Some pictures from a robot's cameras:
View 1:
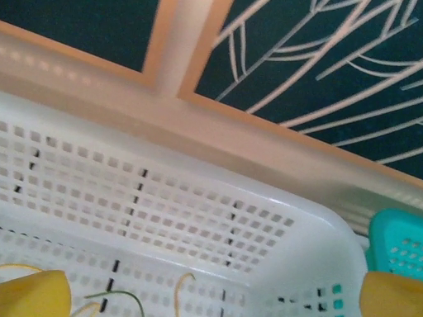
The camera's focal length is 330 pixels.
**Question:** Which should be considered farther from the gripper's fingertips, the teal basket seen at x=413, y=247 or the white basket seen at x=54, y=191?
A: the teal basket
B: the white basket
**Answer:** A

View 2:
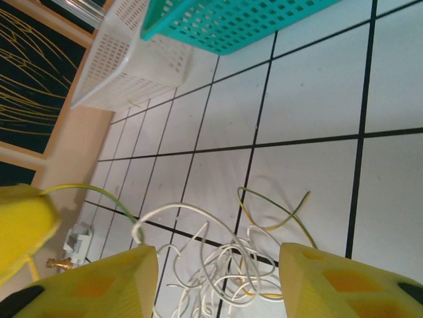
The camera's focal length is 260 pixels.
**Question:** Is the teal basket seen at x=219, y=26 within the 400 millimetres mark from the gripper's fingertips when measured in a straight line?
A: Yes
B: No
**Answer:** A

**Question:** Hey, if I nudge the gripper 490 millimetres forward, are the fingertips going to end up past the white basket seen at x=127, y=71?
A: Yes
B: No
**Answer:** A

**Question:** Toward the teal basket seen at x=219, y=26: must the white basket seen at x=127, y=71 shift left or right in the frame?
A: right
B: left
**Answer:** A

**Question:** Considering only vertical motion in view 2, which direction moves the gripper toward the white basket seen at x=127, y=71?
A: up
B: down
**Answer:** A

